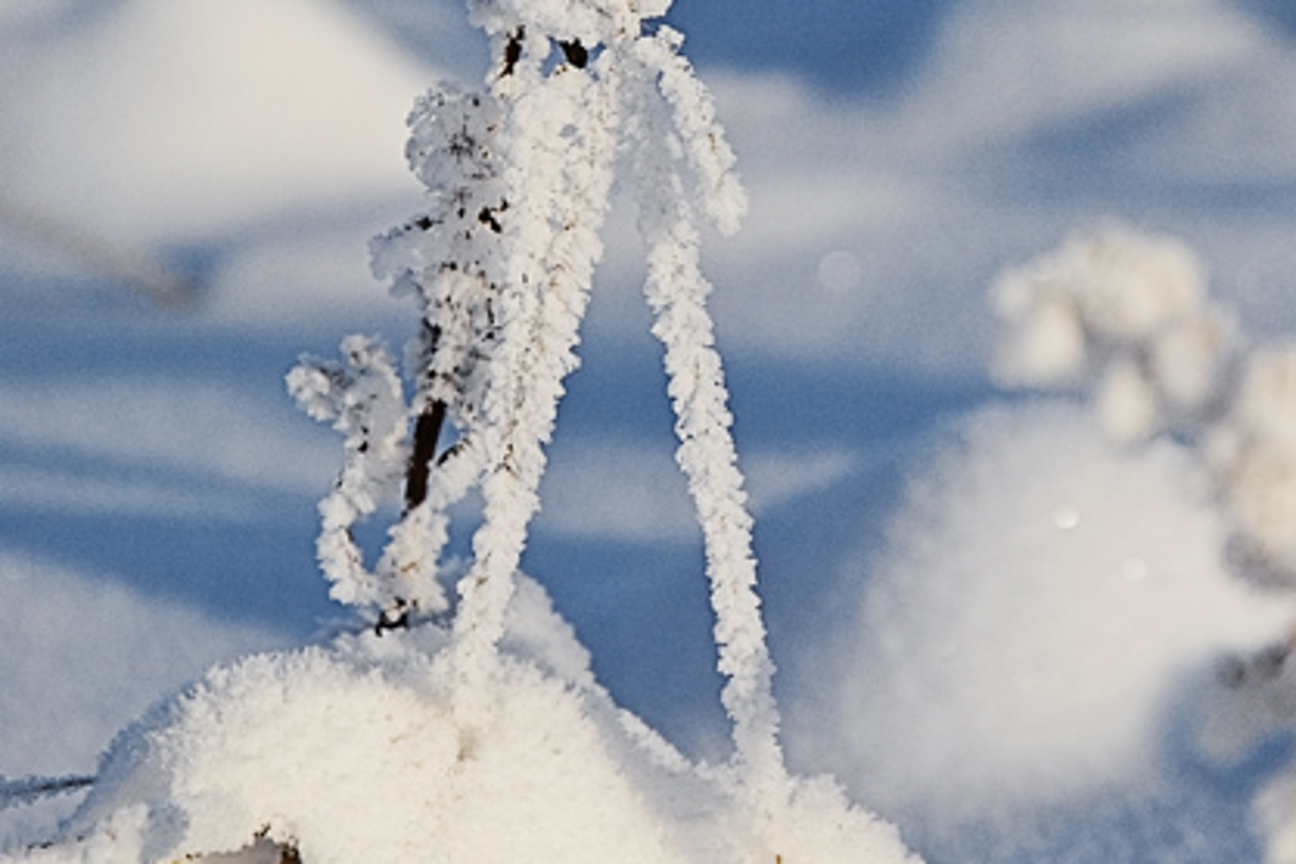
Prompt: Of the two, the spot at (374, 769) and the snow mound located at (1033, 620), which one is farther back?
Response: The snow mound located at (1033, 620) is more distant.

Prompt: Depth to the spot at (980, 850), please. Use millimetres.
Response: I'd say 509 mm.

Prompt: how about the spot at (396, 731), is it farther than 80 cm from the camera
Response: No.

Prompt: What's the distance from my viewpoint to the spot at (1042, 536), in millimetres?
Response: It's about 546 mm away.

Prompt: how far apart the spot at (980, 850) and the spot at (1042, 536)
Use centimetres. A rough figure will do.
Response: Looks like 6 cm.

